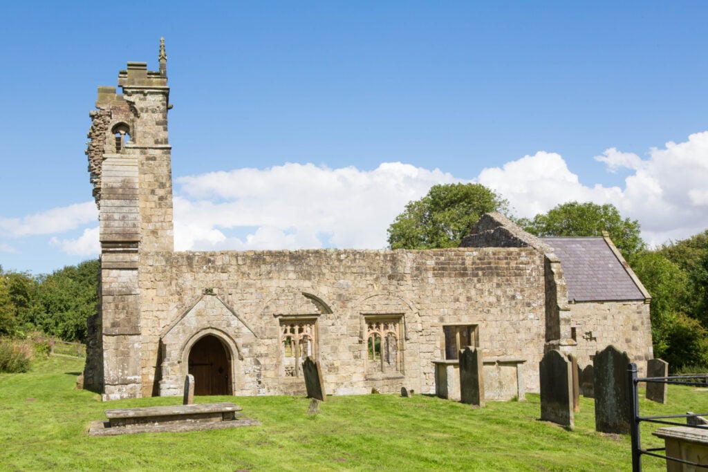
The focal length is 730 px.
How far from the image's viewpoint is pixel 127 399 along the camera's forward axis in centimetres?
1538

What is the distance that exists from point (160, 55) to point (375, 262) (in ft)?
26.6

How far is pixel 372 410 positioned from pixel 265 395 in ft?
10.9

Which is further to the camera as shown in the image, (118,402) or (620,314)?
(620,314)

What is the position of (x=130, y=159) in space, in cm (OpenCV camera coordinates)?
(-532, -182, 1733)

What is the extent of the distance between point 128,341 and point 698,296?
2272 cm

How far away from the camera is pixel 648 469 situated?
9727mm

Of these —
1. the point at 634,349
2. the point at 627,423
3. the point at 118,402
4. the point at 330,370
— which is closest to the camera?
the point at 627,423

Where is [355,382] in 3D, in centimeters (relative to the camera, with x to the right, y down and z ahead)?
(3, 362, 1800)

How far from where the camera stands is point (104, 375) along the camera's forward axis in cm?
1567

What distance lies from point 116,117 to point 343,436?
11.7 metres

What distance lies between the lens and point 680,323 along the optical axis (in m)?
26.4

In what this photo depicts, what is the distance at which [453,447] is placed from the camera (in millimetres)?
10750

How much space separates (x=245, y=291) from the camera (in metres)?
17.5

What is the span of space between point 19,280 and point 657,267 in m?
33.7

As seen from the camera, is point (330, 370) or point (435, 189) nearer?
point (330, 370)

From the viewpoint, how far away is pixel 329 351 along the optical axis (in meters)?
18.0

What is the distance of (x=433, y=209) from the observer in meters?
43.0

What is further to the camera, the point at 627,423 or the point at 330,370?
the point at 330,370

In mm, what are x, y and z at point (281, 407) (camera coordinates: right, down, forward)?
(-1386, 3290, 13992)

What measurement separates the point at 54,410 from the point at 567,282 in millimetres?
14401

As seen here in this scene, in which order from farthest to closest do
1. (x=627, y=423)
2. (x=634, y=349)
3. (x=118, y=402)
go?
1. (x=634, y=349)
2. (x=118, y=402)
3. (x=627, y=423)

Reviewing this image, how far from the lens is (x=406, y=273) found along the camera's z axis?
1884 centimetres
